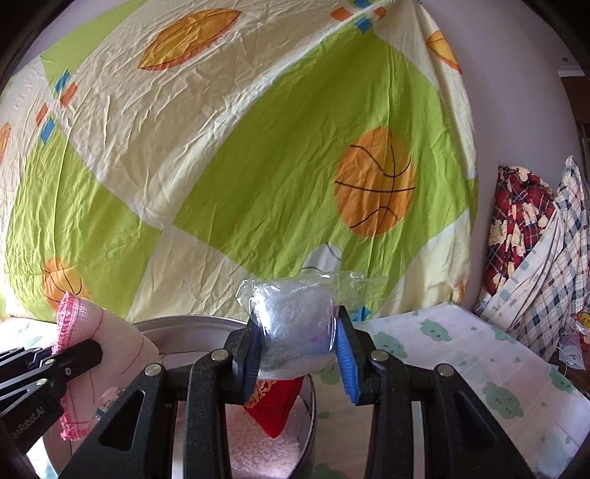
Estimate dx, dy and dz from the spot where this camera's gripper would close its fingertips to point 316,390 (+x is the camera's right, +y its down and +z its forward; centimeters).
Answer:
(2.1, 11.6, 9.2)

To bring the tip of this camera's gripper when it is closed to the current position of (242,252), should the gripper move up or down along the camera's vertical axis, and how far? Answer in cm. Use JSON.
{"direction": "up", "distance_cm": 3.9}

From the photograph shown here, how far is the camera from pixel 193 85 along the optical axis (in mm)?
210

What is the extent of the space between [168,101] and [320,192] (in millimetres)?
247

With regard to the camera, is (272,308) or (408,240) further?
(408,240)

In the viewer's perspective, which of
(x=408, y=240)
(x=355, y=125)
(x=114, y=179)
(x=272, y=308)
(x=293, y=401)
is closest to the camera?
(x=272, y=308)

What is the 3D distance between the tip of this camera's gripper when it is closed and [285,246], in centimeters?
19.2

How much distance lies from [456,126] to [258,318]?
43.2cm

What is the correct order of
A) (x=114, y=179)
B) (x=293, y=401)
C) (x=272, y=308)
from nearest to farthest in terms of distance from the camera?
(x=272, y=308)
(x=293, y=401)
(x=114, y=179)

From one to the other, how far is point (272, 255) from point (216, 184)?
12.5 centimetres

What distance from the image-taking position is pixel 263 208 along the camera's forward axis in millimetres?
297

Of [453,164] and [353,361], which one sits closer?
[353,361]

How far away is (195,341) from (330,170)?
297 mm

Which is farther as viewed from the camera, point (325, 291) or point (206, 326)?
point (206, 326)

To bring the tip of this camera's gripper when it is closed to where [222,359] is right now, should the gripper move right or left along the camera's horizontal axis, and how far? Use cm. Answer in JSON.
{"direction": "left", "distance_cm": 2.8}

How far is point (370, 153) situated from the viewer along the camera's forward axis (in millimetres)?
290

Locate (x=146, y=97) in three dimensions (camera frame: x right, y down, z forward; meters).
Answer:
(-0.201, -0.208, 0.196)

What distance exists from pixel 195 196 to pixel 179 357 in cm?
21.6

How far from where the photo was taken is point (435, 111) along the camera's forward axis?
270 mm

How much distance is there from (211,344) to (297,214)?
21.1 cm

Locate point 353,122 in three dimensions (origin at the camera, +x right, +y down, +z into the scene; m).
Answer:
(0.080, -0.189, 0.278)

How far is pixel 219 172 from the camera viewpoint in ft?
0.85

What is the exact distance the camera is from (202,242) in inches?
11.43

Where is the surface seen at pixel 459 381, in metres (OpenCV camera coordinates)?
(0.055, 0.043, 0.052)

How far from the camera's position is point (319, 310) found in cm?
10.1

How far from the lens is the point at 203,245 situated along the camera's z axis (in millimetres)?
292

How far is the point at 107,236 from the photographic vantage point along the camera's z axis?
235mm
